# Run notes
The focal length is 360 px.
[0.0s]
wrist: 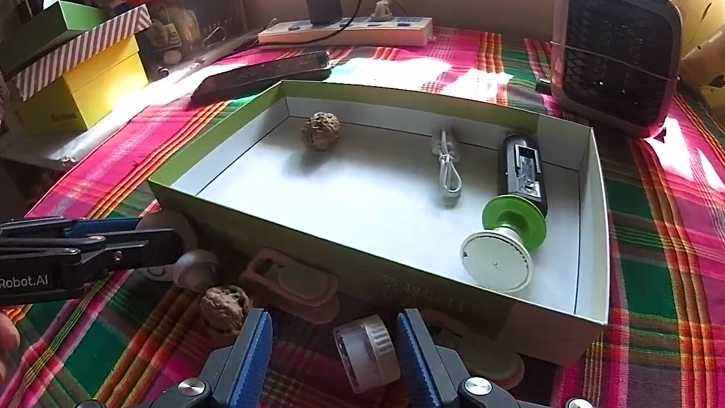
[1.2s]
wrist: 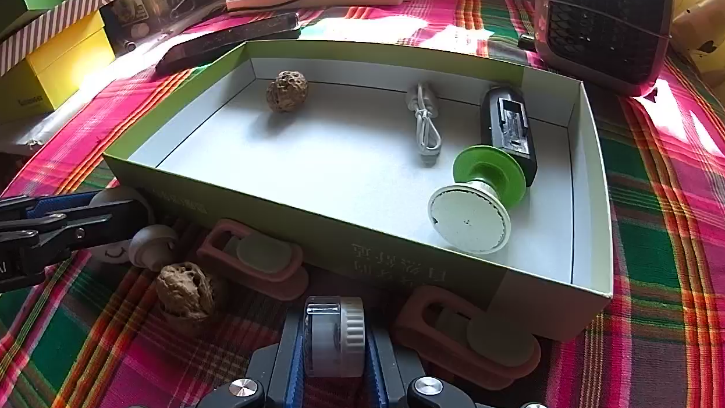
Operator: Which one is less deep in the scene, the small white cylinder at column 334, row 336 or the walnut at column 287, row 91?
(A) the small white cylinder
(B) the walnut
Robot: A
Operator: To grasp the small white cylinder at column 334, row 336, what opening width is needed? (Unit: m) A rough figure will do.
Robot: 0.02 meters.
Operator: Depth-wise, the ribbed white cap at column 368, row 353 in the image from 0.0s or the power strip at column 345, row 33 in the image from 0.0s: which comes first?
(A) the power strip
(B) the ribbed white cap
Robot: B
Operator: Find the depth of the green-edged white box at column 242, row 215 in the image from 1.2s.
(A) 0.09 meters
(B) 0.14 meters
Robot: B
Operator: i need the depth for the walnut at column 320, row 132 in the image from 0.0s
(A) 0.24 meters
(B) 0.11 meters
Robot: A
